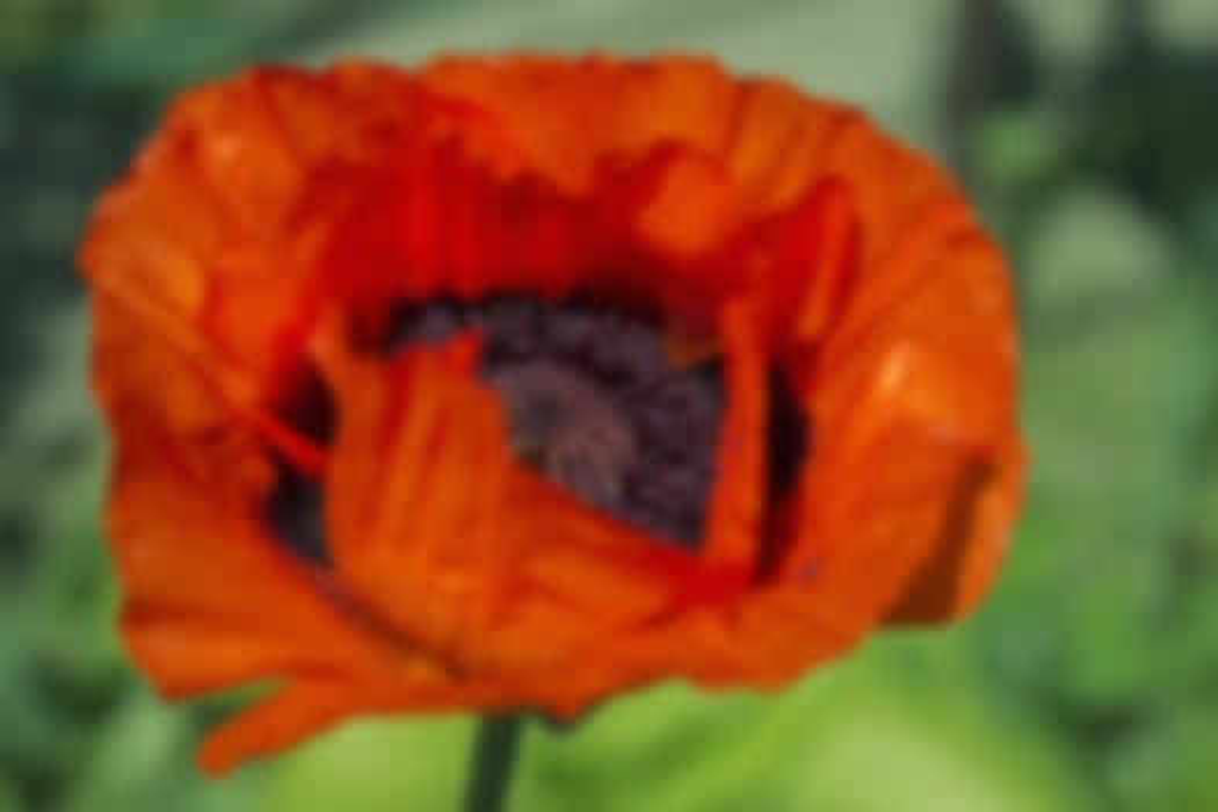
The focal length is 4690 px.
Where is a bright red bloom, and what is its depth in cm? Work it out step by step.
Location: (437, 441)
Opposite edges: (103, 400), (1015, 365)
Span in the image = √((1015 - 103)² + (400 - 365)²) = 913 px
Real span ≈ 10.1 cm
Depth = focal length × real span / span in the image = 4690 × 10.1 / 913 = 51.9 cm
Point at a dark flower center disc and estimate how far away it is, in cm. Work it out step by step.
Location: (569, 411)
Opposite edges: (286, 467), (722, 411)
Span in the image = √((722 - 286)² + (467 - 411)²) = 440 px
Real span ≈ 5.1 cm
Depth = focal length × real span / span in the image = 4690 × 5.1 / 440 = 54.4 cm
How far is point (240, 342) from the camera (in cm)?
53.0
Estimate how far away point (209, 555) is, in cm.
49.3
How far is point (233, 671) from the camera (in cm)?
48.7
